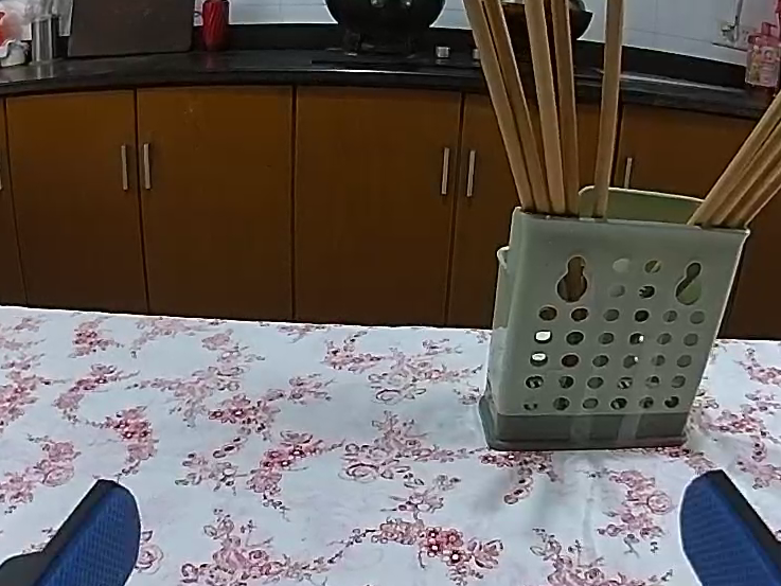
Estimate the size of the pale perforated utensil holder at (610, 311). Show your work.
True span ≈ 15.3 cm
Edge pixels: (598, 446), (628, 190)
Span in the image = √((628 - 598)² + (446 - 190)²) = 258 px
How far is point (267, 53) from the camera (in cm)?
168.4
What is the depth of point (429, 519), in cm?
31.1
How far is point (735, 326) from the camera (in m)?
1.665
